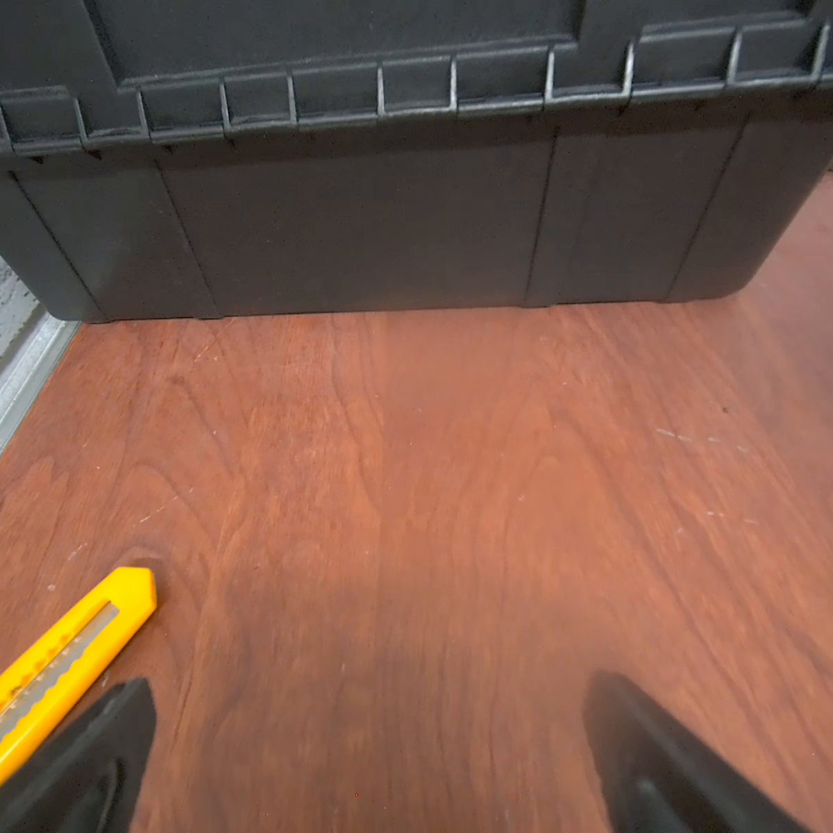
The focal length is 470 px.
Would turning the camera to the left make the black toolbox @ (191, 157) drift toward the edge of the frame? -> No.
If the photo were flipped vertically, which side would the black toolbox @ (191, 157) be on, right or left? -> Left.
